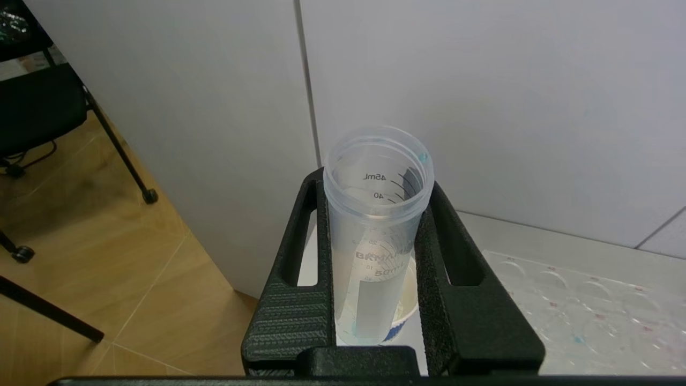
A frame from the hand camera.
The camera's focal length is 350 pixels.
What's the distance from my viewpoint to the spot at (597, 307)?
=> 363 millimeters
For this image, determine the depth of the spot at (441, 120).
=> 360 millimeters
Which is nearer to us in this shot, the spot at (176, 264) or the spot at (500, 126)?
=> the spot at (500, 126)
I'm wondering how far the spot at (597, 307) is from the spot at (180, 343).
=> 1221 millimeters
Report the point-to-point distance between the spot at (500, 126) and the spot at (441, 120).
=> 57 millimeters
